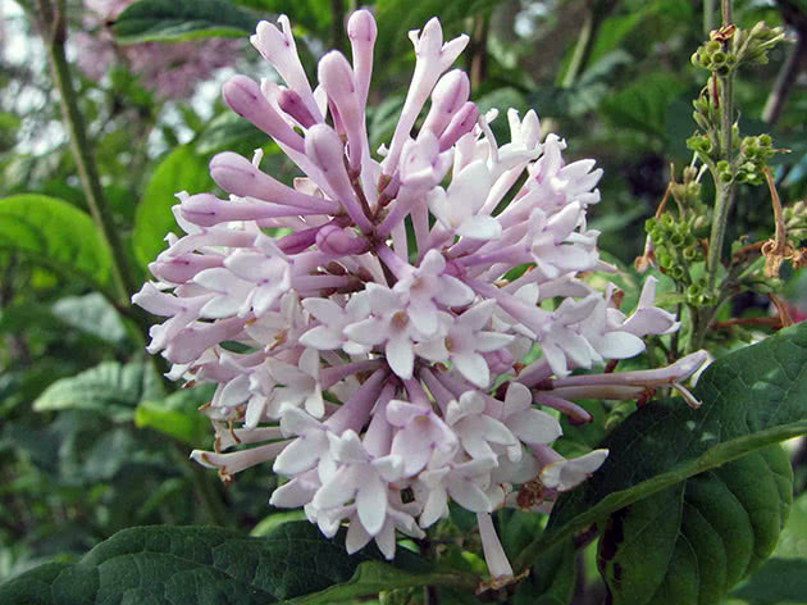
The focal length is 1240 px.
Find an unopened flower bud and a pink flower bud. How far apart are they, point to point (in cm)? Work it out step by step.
Unopened flower bud: pixel (343, 100), depth ≈ 14.6 cm
Pink flower bud: pixel (229, 210), depth ≈ 14.5 cm
Difference across the image ≈ 1.9 cm
Depth difference = 14.6 − 14.5 = 0.1 cm
Distance = √(difference across the image² + depth difference²) = √(1.9² + 0.1²) = 1.9 cm
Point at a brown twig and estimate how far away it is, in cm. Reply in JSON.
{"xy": [780, 236], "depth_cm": 15.0}
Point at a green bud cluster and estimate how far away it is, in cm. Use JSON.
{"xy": [674, 245], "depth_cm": 15.5}
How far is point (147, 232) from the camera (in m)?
0.242
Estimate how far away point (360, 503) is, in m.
0.135
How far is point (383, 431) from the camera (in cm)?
13.9
